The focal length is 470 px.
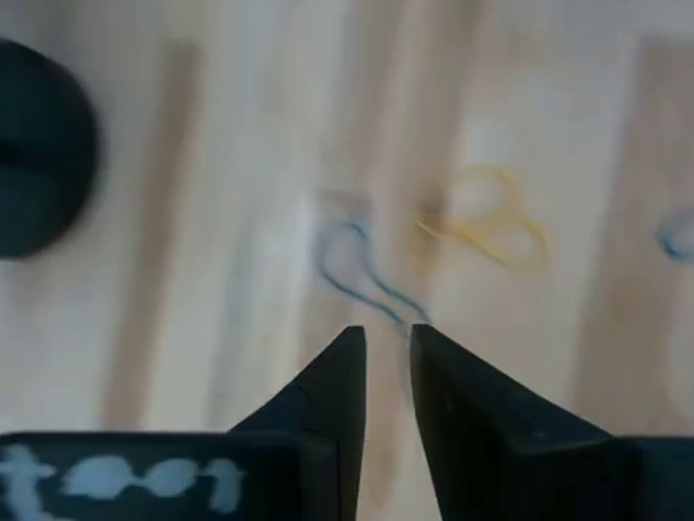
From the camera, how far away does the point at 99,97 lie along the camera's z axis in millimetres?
328

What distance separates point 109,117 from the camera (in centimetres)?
32.7

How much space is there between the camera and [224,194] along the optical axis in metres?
0.309

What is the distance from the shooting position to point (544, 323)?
0.885ft

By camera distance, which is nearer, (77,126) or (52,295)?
(77,126)

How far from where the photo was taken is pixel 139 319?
32.2cm

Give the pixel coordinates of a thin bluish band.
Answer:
(360,268)

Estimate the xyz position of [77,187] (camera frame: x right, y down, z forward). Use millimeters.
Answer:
(-181, -49, 314)

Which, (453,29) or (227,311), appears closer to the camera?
(453,29)

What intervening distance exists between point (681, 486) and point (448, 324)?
24.8 cm

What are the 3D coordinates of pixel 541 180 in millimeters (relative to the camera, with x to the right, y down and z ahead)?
(112, -46, 270)

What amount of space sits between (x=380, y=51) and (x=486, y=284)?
0.156m

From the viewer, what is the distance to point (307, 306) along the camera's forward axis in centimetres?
29.8

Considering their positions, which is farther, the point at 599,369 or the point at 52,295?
the point at 52,295

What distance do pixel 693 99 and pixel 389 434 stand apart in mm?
258

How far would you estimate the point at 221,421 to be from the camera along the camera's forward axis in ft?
1.016

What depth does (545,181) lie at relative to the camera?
0.885 ft

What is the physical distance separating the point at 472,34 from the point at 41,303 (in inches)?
13.57
